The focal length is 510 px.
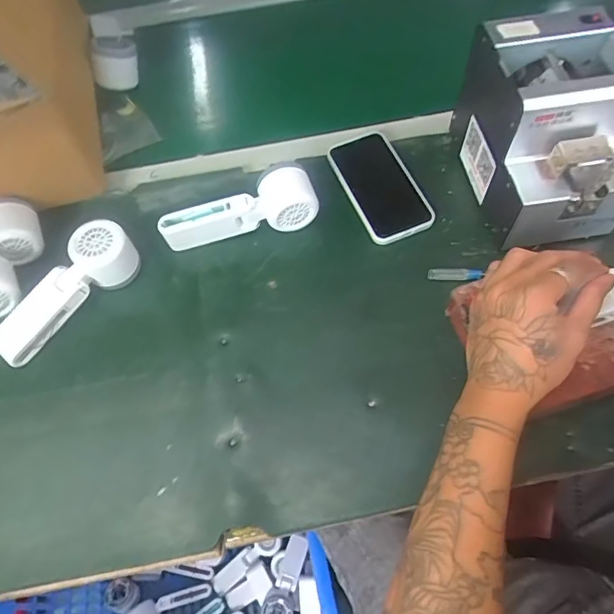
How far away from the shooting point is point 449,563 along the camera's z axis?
0.345m

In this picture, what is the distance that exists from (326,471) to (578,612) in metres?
0.275

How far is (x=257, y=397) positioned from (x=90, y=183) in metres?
0.304

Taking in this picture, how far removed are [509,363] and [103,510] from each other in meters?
0.359

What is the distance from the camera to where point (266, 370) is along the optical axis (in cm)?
48.9

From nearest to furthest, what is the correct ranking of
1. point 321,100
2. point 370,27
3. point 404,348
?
1. point 404,348
2. point 370,27
3. point 321,100

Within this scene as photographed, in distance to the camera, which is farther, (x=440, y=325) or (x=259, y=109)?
(x=259, y=109)

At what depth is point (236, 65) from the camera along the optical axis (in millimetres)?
1063

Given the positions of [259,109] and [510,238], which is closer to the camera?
[510,238]

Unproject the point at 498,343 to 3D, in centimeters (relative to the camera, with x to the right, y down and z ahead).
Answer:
(14.7, 2.8, 39.0)

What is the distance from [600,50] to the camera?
0.511m

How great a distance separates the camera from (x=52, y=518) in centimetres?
43.8

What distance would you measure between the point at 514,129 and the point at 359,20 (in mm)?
582

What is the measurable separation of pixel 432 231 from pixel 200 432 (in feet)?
1.059

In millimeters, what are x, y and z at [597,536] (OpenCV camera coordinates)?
(320, 253, 559)

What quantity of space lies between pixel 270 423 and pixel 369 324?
13.6 cm

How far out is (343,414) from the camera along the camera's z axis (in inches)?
18.45

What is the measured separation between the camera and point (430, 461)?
445 millimetres

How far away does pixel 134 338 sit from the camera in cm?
50.6

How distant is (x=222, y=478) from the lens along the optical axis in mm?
445

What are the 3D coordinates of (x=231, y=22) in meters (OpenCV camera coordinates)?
(-0.137, -0.519, 0.923)

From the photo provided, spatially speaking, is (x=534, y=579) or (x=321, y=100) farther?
(x=321, y=100)

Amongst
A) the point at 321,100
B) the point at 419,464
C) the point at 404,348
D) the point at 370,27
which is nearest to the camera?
the point at 419,464
